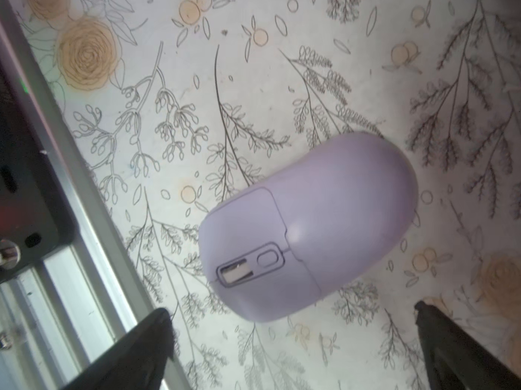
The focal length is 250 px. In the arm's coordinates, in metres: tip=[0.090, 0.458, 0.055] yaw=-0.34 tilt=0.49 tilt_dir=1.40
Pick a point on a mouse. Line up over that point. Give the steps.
Mouse: at (301, 231)
Spot straight below the gripper: (297, 309)
Offset right in the picture: about 0.002 m
Offset up in the picture: about 0.033 m
Picture right, in the arm's axes = (cos(yaw), sin(yaw)) = (cos(-0.34), sin(-0.34)) = (0.943, -0.333)
Picture up, in the arm's axes = (-sin(yaw), cos(yaw)) = (0.333, 0.943)
Move = offset right * picture right + offset up * picture up = 0.002 * (0.943, -0.333) + 0.033 * (0.333, 0.943) = (0.013, 0.030) m
New position = tip + move = (0.090, 0.458) + (0.013, 0.030) = (0.103, 0.488) m
Distance to move = sqrt(0.013^2 + 0.030^2) = 0.033 m
Lined up before moving (within 0.02 m)? 0.033 >= 0.02, so no
